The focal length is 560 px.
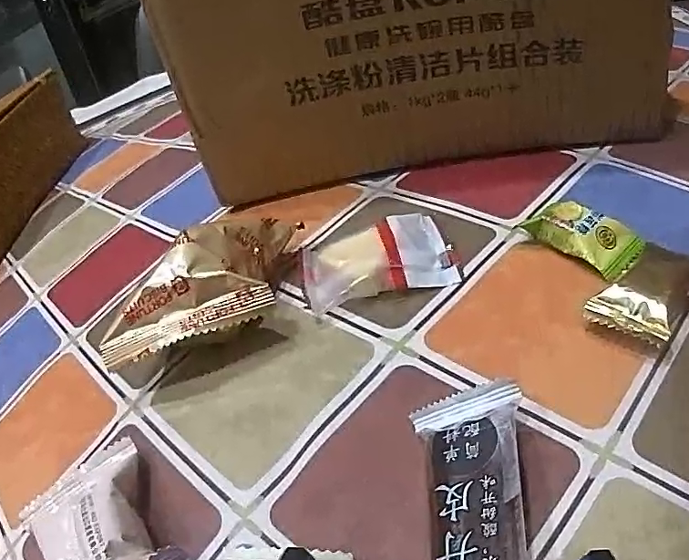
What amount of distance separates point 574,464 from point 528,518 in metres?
0.021

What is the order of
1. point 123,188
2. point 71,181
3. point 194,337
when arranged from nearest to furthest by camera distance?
point 194,337 → point 123,188 → point 71,181

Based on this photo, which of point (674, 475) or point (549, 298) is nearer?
point (674, 475)

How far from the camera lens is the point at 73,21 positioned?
139.7 centimetres

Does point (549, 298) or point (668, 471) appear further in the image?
point (549, 298)

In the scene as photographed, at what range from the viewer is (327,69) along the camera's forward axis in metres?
0.240

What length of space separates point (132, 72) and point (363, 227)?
3548 millimetres

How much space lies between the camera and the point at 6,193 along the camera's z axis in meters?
0.396

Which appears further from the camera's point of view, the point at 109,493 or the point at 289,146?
the point at 289,146

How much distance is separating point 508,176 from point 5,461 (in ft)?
0.852

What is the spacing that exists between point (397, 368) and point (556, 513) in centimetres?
7.0

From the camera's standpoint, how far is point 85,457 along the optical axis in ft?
0.624

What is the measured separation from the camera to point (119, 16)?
9.916ft

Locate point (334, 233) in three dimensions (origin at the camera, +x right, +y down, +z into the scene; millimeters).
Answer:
(-5, -21, 251)

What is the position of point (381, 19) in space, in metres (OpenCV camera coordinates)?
(0.011, -0.113, 0.224)

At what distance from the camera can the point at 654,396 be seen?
14.4 centimetres

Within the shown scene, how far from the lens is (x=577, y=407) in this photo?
14.9 centimetres

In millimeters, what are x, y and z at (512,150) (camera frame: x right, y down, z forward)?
(80, -67, 267)

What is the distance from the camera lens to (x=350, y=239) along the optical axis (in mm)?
223

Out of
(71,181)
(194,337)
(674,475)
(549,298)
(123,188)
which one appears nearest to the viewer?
(674,475)

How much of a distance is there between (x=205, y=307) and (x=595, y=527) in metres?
0.141

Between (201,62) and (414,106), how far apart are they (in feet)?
0.322

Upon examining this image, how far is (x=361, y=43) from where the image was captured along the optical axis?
0.761 feet
